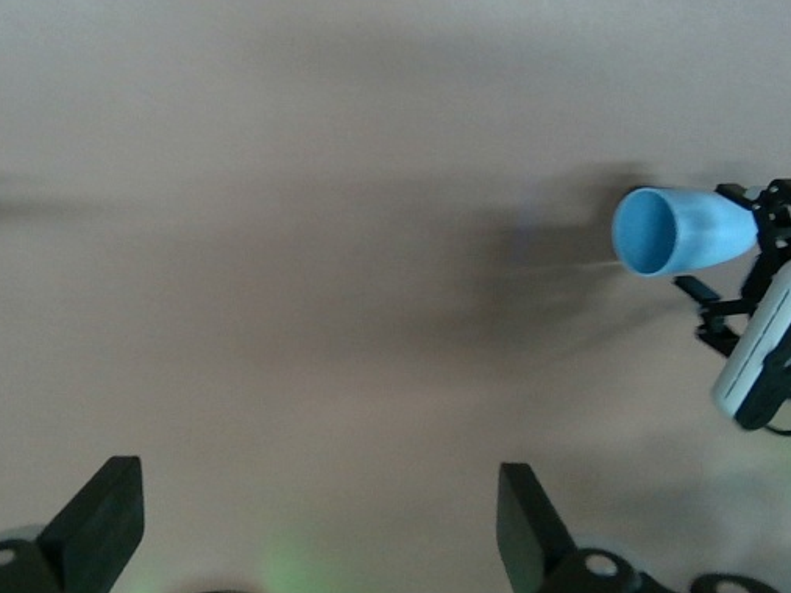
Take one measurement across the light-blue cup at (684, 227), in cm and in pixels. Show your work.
True size ~ 6.9 cm
Edge pixels: (684, 191), (684, 270)
Size in the image = 270 - 191 = 79 px
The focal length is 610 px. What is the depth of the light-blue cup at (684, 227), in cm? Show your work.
Depth = focal length * true size / size in the image = 610 * 6.9 / 79 = 53.3 cm
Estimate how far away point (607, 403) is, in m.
0.666
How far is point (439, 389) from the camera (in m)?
0.605
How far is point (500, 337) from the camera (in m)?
0.595
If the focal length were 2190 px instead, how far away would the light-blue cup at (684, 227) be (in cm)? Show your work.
Depth = focal length * true size / size in the image = 2190 * 6.9 / 79 = 191.3 cm
